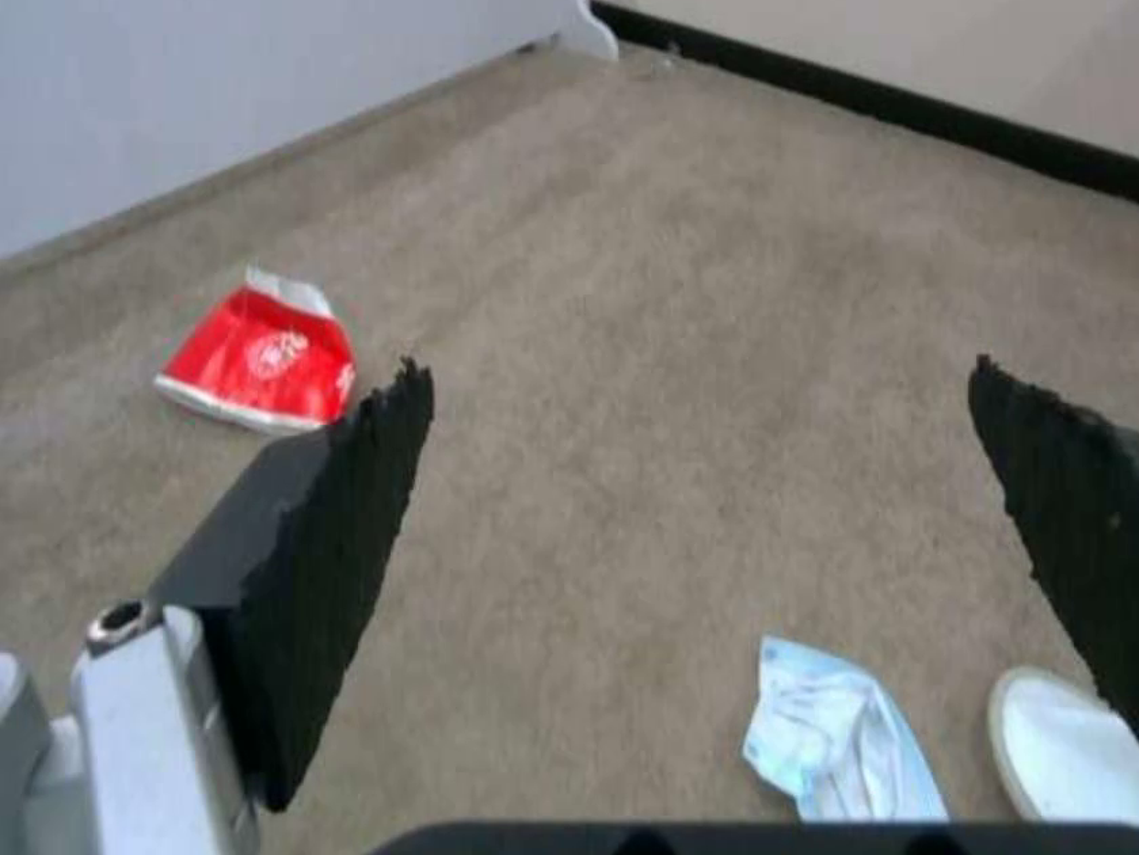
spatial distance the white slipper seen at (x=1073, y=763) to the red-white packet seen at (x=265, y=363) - 65.5 centimeters
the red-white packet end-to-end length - 15.1 centimeters
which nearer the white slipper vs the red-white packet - the white slipper
